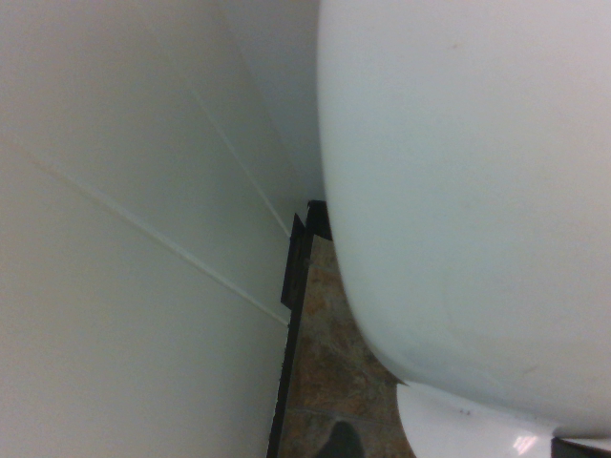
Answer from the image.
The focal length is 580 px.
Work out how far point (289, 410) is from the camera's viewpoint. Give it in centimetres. Estimated at 78.5 cm.
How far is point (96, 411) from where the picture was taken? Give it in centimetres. Roughly 33.5 cm.
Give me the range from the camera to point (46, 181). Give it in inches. About 10.9 in from the camera.
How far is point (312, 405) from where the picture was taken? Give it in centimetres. Looks like 78.5 cm.
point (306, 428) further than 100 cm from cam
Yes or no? no
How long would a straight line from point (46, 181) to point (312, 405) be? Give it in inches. My estimate is 23.2 in.
